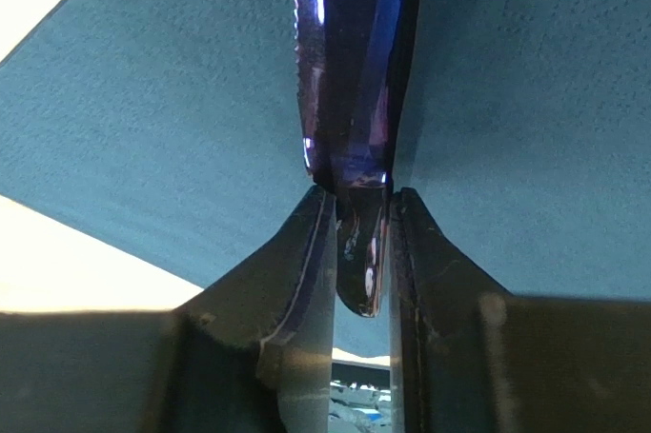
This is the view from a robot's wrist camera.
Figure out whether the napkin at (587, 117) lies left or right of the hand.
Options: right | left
right
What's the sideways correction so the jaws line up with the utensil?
right by 0.2 cm
